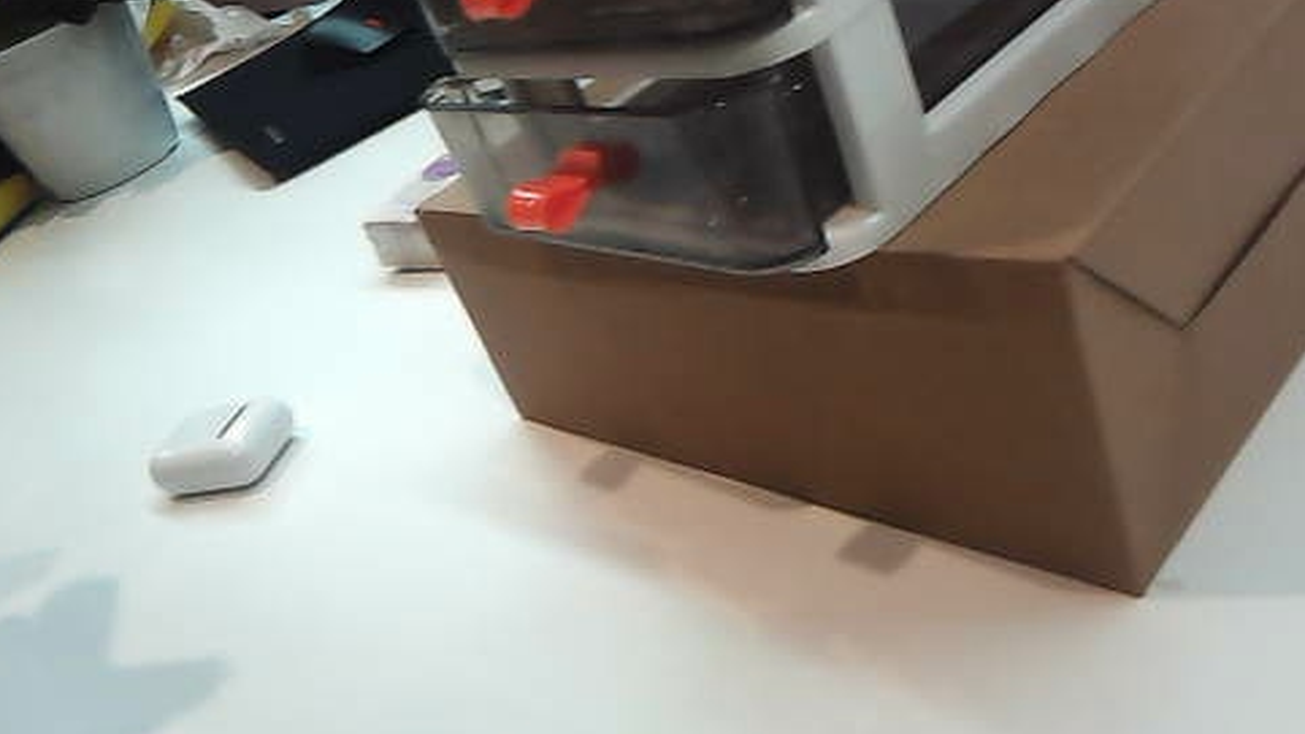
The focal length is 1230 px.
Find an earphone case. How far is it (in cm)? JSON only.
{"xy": [226, 448], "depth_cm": 49.1}
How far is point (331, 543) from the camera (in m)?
0.43
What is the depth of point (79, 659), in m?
0.43
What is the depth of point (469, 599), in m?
0.38
